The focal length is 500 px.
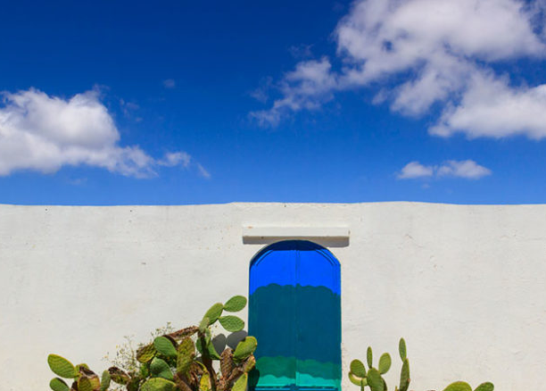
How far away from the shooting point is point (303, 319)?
600cm

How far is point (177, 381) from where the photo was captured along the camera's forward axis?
211 inches

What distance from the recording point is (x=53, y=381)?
5.56 meters

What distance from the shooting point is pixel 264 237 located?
611 cm

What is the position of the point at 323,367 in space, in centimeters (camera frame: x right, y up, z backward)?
(60, -205, -592)

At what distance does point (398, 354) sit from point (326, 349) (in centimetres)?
85

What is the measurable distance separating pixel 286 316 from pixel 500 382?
8.48 feet

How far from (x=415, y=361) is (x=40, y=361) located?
4448 millimetres

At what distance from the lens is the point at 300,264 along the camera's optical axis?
20.0 feet

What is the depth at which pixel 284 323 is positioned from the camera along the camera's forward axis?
6.01 meters

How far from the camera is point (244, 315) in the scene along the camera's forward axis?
6.00 meters

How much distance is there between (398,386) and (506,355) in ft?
4.28

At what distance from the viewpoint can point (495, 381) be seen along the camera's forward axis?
5644 mm

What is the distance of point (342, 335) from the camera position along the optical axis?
5.89 metres

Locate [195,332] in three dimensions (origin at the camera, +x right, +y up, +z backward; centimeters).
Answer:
(-87, -156, -571)

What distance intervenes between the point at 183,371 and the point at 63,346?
175 cm

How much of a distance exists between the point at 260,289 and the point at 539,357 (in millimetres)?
3343

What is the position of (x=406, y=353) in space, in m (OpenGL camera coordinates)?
(1.50, -1.77, -5.54)
